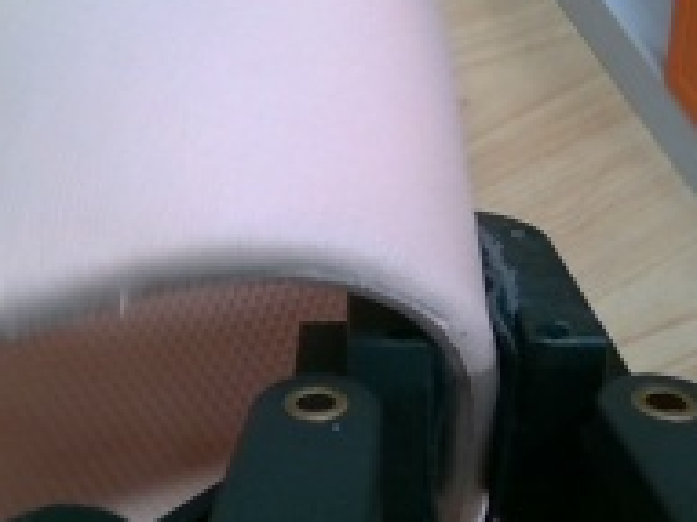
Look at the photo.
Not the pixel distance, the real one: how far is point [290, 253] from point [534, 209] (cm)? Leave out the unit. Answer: 10.4
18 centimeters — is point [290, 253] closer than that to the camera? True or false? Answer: True
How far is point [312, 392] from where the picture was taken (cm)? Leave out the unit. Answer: 7.9
